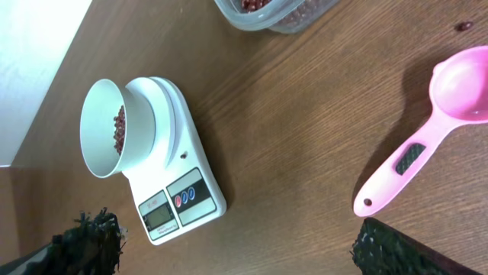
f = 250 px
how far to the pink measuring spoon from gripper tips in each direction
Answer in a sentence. The move that takes the tool tip to the pink measuring spoon, in its own frame, is 148 millimetres to the right, 31 millimetres up and 96 millimetres forward.
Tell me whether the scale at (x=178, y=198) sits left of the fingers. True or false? True.
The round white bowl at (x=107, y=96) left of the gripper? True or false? True.
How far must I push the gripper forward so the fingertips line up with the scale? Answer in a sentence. For the fingertips to be even with the scale, the arm must advance 179 millimetres.
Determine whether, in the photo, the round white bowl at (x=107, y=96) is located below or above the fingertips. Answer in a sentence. The round white bowl at (x=107, y=96) appears above the fingertips in the photo.
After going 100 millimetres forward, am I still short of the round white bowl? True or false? True.
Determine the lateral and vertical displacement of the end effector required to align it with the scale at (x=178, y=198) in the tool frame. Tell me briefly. Move 81 millimetres to the left and 128 millimetres down.
